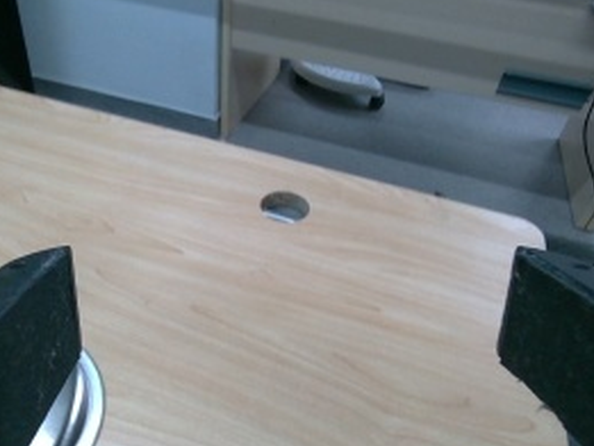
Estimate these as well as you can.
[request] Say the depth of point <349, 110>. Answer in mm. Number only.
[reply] 1988
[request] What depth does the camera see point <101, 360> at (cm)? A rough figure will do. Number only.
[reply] 34
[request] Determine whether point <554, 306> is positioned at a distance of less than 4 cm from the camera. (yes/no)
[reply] no
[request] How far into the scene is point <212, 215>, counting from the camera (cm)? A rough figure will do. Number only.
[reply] 48
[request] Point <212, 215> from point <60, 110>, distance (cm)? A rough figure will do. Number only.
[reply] 28
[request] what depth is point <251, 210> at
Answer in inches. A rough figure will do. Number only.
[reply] 19
